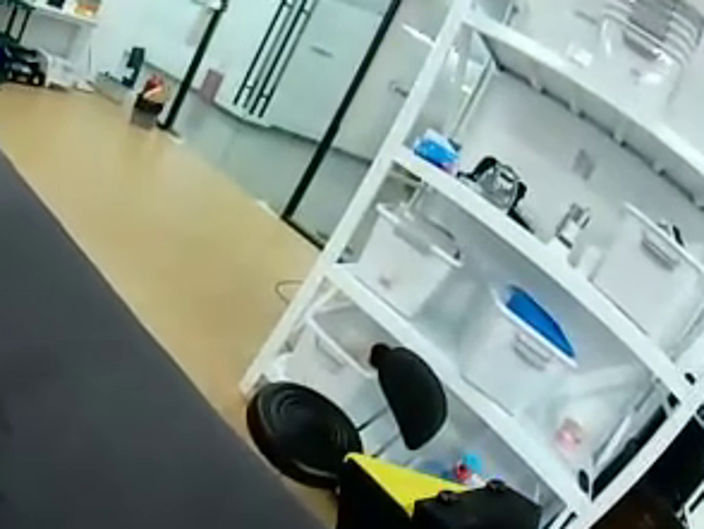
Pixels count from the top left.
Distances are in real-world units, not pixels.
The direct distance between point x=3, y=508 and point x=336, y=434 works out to 103 centimetres.
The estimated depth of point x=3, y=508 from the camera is 22 centimetres.
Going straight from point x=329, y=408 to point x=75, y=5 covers 416 centimetres.
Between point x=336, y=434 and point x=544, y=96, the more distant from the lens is point x=544, y=96.
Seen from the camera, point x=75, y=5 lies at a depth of 355 centimetres.
